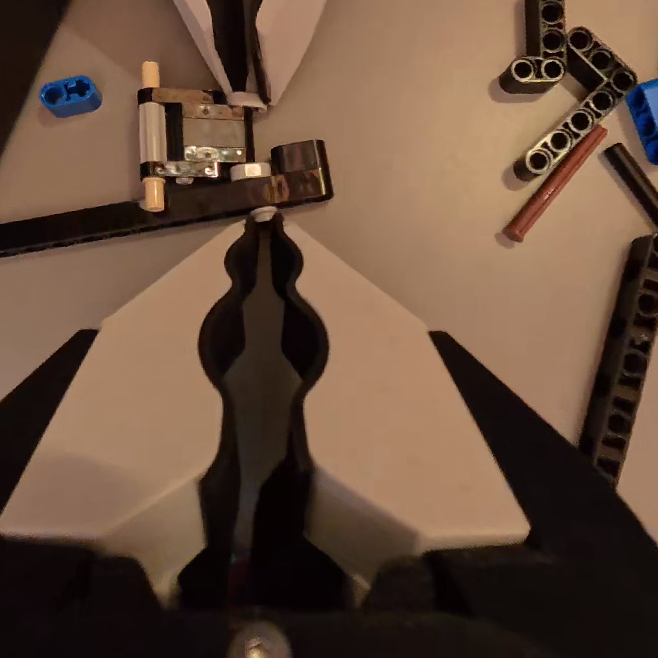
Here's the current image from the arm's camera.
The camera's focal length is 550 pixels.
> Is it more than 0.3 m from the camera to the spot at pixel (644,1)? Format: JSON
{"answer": false}
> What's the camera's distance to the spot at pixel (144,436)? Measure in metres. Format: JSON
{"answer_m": 0.074}
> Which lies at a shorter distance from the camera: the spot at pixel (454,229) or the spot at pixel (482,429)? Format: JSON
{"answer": "spot at pixel (482,429)"}
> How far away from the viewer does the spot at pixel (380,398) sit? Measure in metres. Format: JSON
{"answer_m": 0.084}
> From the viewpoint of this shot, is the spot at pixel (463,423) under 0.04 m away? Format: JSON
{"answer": false}
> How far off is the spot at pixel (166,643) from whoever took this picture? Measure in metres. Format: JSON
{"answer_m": 0.052}
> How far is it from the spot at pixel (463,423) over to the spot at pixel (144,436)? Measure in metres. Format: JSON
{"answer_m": 0.044}
